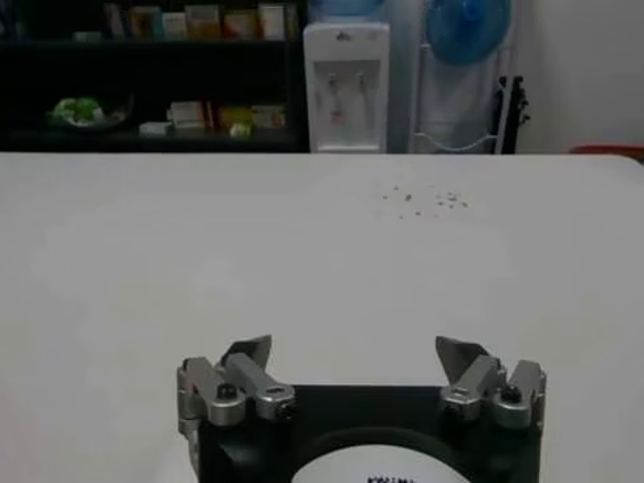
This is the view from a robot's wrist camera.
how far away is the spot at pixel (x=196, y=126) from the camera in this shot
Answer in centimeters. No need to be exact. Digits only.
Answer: 195
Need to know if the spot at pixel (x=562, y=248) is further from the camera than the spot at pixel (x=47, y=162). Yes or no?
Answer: No.
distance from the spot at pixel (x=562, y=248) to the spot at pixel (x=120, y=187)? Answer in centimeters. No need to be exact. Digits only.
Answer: 57
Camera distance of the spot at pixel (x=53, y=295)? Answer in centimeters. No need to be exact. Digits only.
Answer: 41
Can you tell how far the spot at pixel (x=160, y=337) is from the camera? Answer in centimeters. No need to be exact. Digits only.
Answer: 36
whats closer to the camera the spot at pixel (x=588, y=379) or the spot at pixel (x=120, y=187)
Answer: spot at pixel (x=588, y=379)
